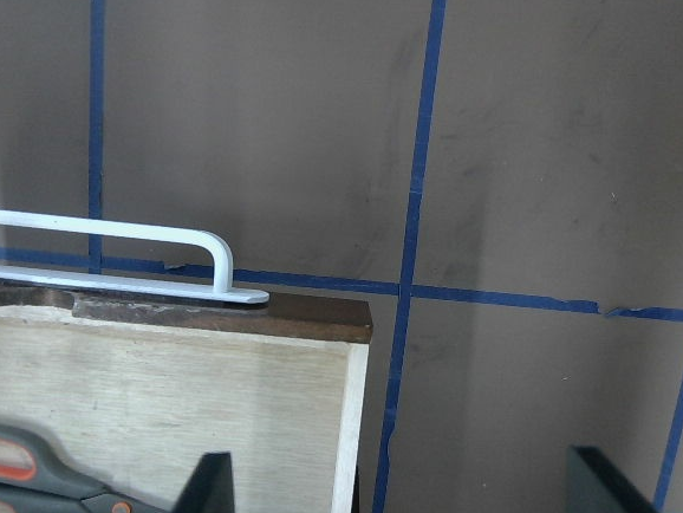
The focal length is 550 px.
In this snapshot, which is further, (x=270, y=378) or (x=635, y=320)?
(x=635, y=320)

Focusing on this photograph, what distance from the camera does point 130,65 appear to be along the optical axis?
40.6 centimetres

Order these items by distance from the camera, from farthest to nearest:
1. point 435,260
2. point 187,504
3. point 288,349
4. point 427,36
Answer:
point 435,260, point 427,36, point 288,349, point 187,504

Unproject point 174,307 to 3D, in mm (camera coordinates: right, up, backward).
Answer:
(-78, -24, -257)

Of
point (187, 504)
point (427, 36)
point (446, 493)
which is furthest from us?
point (446, 493)

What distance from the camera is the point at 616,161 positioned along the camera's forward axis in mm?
406

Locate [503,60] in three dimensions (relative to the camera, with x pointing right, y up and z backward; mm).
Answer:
(119, 143, -395)

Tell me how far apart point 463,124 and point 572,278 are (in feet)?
0.49

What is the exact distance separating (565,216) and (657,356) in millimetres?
141

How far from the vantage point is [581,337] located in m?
0.43

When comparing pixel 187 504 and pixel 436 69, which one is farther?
pixel 436 69

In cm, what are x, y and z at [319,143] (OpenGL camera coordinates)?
(-1.6, 8.5, -41.2)

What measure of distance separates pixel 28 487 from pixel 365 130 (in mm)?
318

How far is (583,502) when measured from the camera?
0.13 m

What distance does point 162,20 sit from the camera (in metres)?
0.40

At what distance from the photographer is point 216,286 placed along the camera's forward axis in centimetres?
28.3

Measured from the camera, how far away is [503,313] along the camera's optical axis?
0.43m

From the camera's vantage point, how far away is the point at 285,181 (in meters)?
0.42

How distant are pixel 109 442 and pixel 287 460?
0.11m

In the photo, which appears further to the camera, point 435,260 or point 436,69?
point 435,260

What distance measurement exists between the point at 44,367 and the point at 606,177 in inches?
15.99

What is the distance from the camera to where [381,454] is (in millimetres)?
461

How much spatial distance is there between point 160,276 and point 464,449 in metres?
0.29
